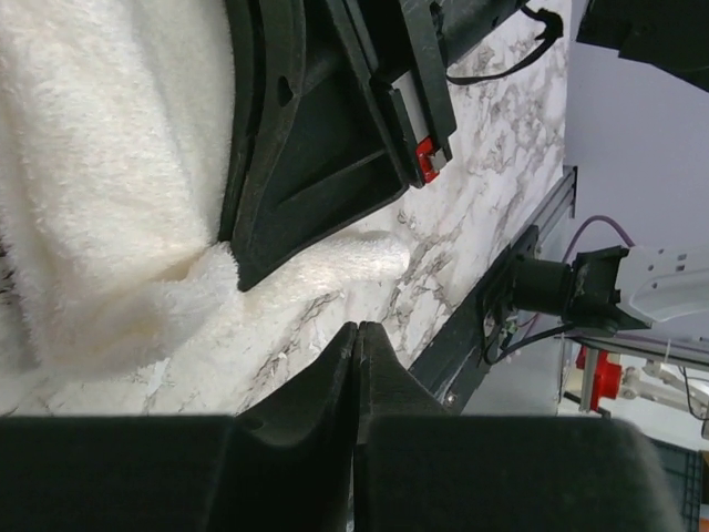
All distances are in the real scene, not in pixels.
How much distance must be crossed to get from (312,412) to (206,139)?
130 mm

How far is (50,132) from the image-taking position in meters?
0.14

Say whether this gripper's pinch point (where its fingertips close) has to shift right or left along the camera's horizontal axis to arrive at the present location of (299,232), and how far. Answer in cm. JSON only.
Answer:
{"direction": "left", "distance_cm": 2.3}

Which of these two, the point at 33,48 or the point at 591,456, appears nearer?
the point at 591,456

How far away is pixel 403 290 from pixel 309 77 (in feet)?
0.71

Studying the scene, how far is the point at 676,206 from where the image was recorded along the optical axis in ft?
2.27

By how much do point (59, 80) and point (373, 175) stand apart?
0.11 metres

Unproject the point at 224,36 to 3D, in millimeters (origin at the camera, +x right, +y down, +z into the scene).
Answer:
(-46, -82, 175)

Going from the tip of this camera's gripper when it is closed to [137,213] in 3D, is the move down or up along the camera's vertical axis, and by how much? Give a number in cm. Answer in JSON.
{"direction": "up", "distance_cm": 3.7}

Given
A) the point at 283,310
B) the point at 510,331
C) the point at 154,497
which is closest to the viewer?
the point at 154,497

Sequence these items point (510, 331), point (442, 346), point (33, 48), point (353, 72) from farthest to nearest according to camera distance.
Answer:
point (510, 331), point (442, 346), point (353, 72), point (33, 48)

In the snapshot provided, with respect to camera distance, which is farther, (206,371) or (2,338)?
(206,371)

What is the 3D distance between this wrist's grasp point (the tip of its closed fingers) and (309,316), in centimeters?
11.8

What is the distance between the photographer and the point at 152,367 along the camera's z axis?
189mm

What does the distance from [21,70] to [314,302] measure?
0.17 meters

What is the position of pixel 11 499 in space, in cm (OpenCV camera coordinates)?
(-2.2, 1.5, 3.1)

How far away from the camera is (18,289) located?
5.79 inches

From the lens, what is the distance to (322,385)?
0.09 metres

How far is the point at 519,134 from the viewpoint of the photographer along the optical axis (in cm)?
51.8

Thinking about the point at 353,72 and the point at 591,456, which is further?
the point at 353,72

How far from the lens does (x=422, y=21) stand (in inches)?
5.83

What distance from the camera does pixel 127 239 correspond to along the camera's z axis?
0.525ft

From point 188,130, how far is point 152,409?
0.353 feet

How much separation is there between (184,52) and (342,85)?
0.05 metres

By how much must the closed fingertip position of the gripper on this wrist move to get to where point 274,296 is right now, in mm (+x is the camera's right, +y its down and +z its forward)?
(-36, -7, 62)

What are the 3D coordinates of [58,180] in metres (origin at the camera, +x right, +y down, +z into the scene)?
(-0.084, -0.024, 0.141)

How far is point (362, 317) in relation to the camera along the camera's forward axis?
0.31 meters
